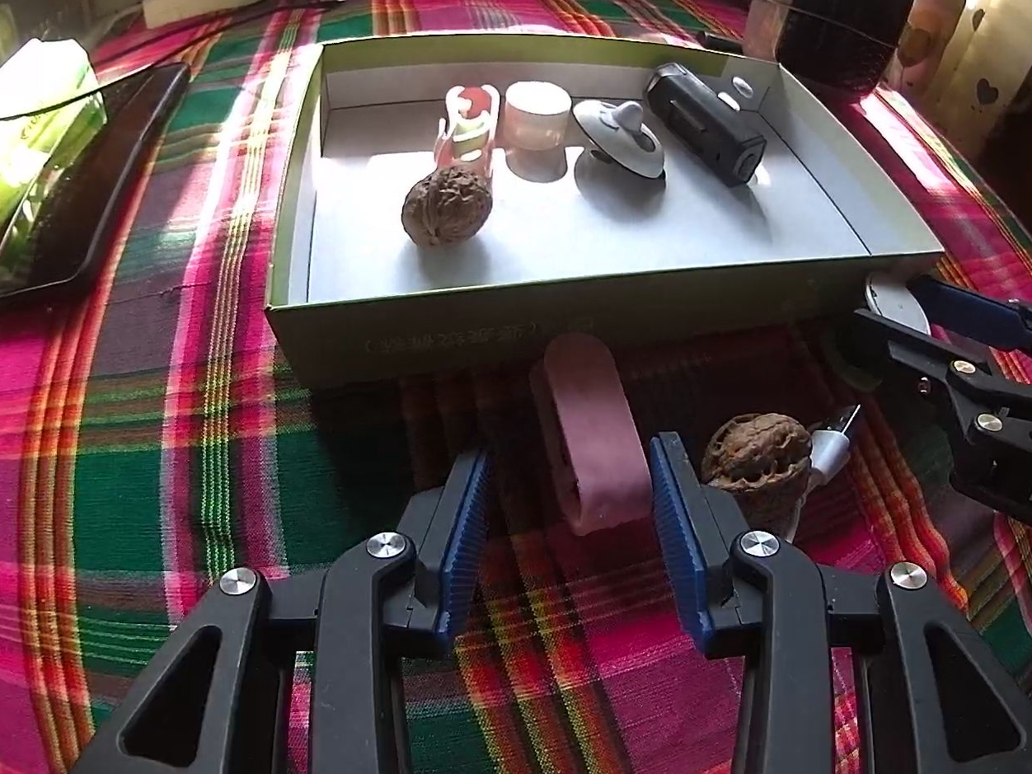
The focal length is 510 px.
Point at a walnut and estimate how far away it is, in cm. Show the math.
Location: (444, 209)
Endpoints: (402, 221), (490, 192)
Size in the image = √((490 - 402)² + (221 - 192)²) = 93 px
Actual size ≈ 2.9 cm
Depth = focal length × actual size / size in the image = 510 × 2.9 / 93 = 15.9 cm
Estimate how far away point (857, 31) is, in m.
0.266
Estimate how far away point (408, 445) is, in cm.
12.7
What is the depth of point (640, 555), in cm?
12.0
